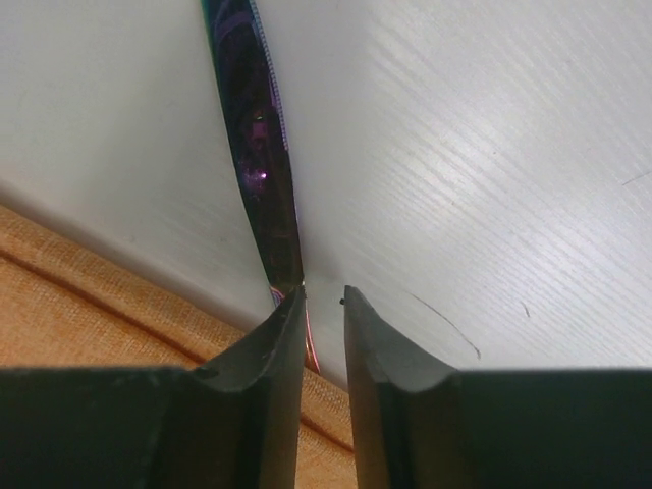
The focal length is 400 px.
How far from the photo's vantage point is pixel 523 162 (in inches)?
5.79

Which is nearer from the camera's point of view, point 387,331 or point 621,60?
point 387,331

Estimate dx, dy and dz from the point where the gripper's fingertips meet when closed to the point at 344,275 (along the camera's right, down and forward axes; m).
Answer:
(0.008, -0.010, 0.018)

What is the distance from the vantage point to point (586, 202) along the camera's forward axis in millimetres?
154

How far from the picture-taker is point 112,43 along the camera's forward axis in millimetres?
127

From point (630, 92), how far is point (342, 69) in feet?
0.326

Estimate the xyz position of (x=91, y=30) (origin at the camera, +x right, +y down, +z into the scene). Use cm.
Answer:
(-7.7, -7.4, 12.5)

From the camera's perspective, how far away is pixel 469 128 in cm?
14.1

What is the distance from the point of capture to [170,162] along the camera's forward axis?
14.5cm

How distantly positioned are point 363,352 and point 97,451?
63 millimetres

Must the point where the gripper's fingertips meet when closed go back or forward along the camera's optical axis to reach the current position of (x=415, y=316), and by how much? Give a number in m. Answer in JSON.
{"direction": "forward", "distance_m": 0.028}

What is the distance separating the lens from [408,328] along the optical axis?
18.1 centimetres

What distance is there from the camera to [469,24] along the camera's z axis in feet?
0.413

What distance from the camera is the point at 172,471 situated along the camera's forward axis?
3.0cm

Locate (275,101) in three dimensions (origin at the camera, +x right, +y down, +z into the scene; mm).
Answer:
(-18, -53, 132)

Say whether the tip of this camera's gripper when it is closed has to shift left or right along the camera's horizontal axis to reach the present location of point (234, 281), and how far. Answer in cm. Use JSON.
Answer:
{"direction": "left", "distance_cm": 3.9}

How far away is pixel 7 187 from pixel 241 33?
106 millimetres

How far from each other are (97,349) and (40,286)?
0.109 ft

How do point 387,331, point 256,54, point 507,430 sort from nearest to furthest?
point 507,430 → point 387,331 → point 256,54

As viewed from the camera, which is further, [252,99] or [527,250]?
[527,250]

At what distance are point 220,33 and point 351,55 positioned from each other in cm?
4.2

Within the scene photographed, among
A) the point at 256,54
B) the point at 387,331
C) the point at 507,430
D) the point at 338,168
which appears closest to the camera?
the point at 507,430

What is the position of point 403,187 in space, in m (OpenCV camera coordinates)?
(0.028, -0.027, 0.151)

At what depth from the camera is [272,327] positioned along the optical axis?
102mm

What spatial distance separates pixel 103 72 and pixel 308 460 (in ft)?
0.606

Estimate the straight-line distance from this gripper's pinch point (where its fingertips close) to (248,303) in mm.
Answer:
41

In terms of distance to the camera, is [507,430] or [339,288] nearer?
[507,430]
